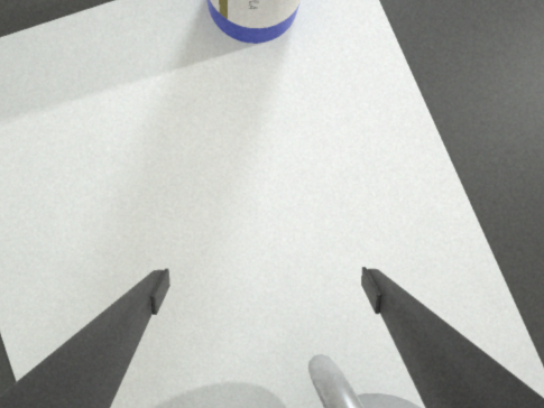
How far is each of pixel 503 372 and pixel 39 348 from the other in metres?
0.180

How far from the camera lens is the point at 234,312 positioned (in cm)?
18.3

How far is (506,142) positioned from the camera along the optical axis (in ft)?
0.674

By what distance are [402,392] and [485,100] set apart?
15.1 centimetres

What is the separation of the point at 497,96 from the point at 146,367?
21.8 centimetres

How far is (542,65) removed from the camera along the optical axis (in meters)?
0.211

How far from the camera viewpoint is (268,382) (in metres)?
0.182

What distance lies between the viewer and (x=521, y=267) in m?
0.201

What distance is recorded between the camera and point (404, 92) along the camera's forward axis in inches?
7.88

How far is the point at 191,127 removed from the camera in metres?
0.187

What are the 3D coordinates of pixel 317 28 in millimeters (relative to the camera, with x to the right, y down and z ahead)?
(23, -90, 198)

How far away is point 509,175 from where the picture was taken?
0.204 meters

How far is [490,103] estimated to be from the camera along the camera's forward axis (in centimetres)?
20.6

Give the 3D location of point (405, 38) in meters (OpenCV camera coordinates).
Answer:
(0.069, -0.086, 0.204)

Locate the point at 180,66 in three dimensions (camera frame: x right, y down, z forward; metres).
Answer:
(-0.046, -0.068, 0.188)
